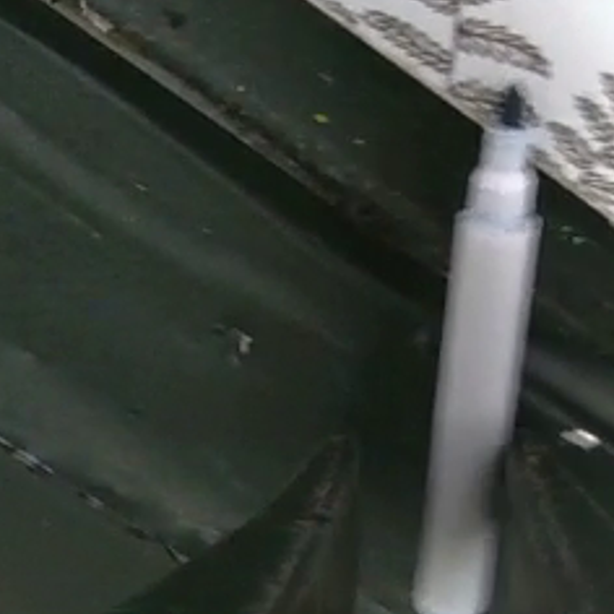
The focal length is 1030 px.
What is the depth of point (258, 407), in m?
0.15
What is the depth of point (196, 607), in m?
0.09
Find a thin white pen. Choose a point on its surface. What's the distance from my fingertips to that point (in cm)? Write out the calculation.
Where the fingertips would meet: at (433, 463), depth ≈ 14.9 cm
Thin white pen: at (498, 227), depth ≈ 12.2 cm
Ahead = object depth − fingertip depth = 12.2 − 14.9 = -2.7 cm
Right of the fingertips ≈ 0.8 cm
Down from the fingertips ≈ -3.1 cm
Straight-line distance = √(ahead² + right² + down²) = √((-2.7)² + 0.8² + (-3.1)²) = 4.2 cm
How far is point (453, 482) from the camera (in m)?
0.14
